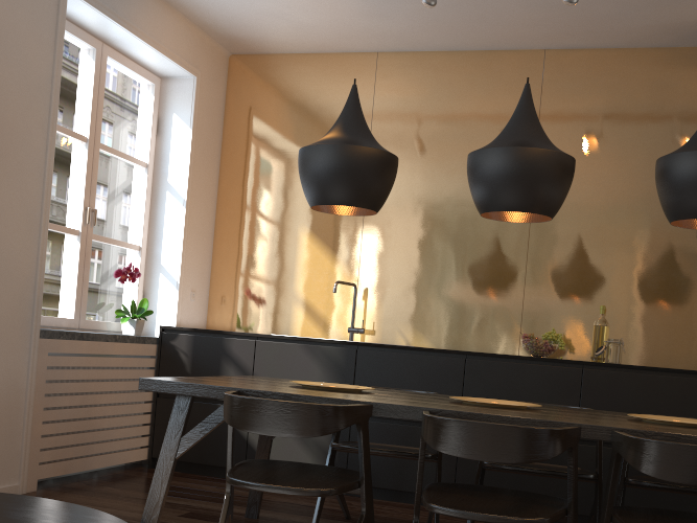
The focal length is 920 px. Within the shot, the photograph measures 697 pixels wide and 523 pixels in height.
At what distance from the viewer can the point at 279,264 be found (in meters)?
6.24

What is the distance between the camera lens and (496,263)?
19.1 ft

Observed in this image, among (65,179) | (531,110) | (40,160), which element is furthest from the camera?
(65,179)

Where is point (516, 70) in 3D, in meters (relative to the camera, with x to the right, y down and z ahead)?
(1.05, -1.18, 5.92)

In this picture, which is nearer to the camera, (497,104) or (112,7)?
(112,7)

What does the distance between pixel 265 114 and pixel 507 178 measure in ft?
10.5

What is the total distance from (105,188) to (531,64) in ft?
159

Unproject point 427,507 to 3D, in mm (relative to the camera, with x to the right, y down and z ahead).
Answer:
(249, 769, 2838)

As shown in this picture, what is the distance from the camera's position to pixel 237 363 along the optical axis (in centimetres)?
549

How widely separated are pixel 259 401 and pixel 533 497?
98cm

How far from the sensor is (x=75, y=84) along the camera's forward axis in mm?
50834

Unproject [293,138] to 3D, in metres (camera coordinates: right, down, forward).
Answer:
(-0.37, -0.82, 6.31)

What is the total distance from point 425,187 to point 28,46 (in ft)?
8.55

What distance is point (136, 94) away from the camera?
54.3 meters

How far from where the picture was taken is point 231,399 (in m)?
2.98

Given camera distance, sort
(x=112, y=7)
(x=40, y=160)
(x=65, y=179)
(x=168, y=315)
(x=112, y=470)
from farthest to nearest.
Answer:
(x=65, y=179)
(x=168, y=315)
(x=112, y=470)
(x=112, y=7)
(x=40, y=160)

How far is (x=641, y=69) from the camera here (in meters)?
5.71

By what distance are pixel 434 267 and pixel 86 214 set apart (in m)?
2.16

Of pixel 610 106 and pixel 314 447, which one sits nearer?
pixel 314 447

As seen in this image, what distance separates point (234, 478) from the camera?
9.85 feet

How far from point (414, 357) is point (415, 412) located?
2.13 metres

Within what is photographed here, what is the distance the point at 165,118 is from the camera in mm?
6064

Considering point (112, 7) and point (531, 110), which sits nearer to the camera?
point (531, 110)
